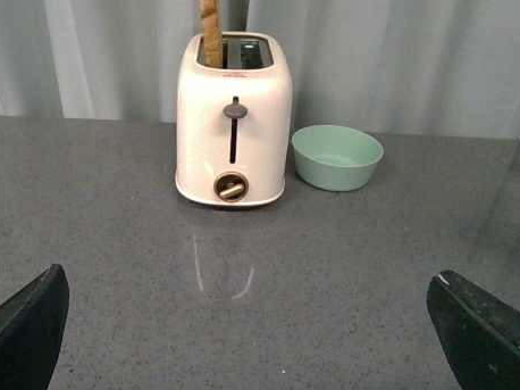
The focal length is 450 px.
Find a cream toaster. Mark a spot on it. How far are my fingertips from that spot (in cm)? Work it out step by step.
Where the fingertips would meet: at (243, 283), depth ≈ 10.2 cm
Cream toaster: at (233, 108), depth ≈ 46.4 cm
Ahead = object depth − fingertip depth = 46.4 − 10.2 = 36.2 cm
Right of the fingertips ≈ 2.1 cm
Down from the fingertips ≈ -10.2 cm
Distance = √(ahead² + right² + down²) = √(36.2² + 2.1² + (-10.2)²) = 37.7 cm
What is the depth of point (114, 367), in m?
0.364
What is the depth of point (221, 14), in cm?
66.7
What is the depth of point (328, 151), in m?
0.682
